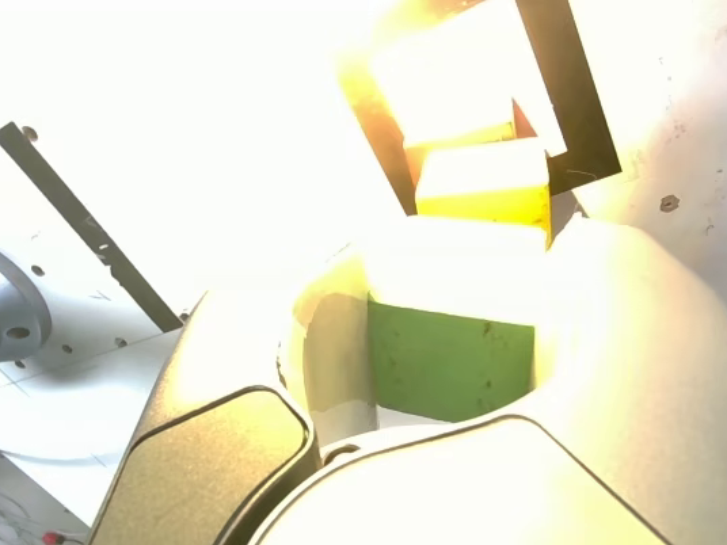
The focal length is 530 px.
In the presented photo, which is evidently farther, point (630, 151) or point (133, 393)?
point (133, 393)

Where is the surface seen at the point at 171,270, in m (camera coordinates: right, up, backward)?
(-0.115, 0.001, -0.318)

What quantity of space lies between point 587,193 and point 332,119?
0.395ft

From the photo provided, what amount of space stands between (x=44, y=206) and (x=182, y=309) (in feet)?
0.33

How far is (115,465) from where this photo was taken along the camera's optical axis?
1.527ft

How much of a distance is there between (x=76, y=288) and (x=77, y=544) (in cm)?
250.8

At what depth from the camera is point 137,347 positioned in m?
0.37

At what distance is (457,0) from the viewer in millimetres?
205

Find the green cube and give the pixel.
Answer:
(450, 362)

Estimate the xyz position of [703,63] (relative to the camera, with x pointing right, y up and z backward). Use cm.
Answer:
(12.9, 8.0, -19.9)

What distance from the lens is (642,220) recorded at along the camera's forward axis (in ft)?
0.78

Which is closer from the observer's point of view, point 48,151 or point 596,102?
point 596,102

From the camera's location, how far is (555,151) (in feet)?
0.75

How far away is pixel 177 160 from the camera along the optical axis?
27.4 cm

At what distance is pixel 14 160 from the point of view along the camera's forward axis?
0.972 ft

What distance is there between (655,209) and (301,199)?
0.17 meters

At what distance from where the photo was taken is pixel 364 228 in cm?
27.3

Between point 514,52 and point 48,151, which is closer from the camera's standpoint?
point 514,52
